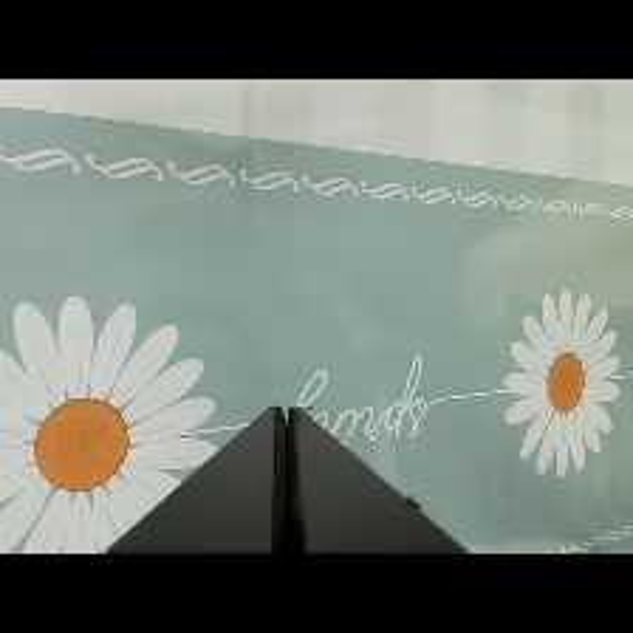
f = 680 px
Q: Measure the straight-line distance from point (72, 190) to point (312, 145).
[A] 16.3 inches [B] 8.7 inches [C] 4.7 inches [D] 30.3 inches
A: [C] 4.7 inches
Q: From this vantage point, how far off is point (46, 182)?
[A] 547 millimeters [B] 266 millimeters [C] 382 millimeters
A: [B] 266 millimeters
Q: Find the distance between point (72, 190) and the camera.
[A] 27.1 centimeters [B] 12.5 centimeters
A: [A] 27.1 centimeters
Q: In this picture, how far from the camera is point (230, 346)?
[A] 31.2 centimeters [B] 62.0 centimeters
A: [A] 31.2 centimeters
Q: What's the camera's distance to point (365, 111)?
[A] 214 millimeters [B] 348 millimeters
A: [B] 348 millimeters
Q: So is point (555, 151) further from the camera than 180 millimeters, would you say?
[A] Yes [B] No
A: [A] Yes
